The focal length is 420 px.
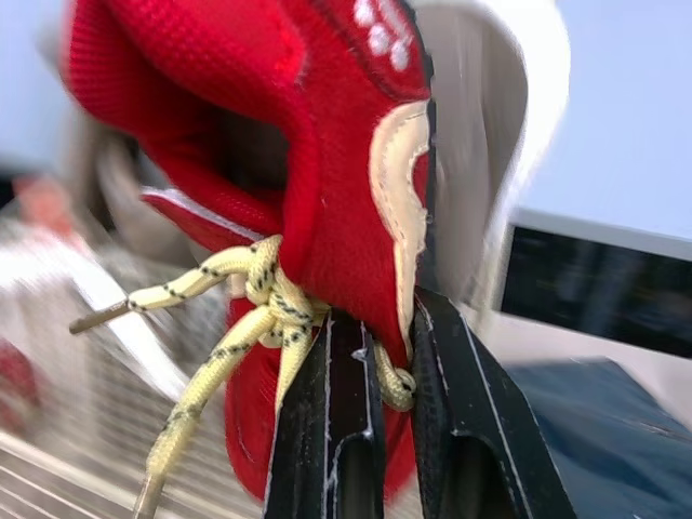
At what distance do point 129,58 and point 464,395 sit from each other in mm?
77

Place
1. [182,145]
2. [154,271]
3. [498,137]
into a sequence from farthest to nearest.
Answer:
[154,271] > [498,137] > [182,145]

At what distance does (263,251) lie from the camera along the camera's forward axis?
80 millimetres

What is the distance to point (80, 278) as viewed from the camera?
189 millimetres

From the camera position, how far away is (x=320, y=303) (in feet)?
0.263

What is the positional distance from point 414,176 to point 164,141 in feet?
0.162

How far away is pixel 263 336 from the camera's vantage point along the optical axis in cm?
8.6

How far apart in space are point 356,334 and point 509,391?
27 millimetres

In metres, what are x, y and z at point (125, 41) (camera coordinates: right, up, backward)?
(-0.036, 0.036, -0.068)

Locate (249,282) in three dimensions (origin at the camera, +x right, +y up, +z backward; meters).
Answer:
(-0.019, -0.004, -0.082)

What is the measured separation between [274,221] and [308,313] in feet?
0.063

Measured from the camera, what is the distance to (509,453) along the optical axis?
5.7cm

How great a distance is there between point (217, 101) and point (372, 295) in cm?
4.1

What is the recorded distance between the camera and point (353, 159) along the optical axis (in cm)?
6.6

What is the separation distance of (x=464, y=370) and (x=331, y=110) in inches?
1.82

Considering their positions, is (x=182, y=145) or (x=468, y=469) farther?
(x=182, y=145)

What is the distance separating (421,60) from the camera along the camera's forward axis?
2.80 inches

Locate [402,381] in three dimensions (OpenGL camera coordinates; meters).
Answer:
(0.011, -0.022, -0.077)

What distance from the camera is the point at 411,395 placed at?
0.077m

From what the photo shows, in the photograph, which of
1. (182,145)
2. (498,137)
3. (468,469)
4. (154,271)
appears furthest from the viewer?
(154,271)

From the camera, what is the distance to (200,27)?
0.057 m

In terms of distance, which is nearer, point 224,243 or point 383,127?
point 383,127

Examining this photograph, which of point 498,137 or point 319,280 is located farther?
point 498,137
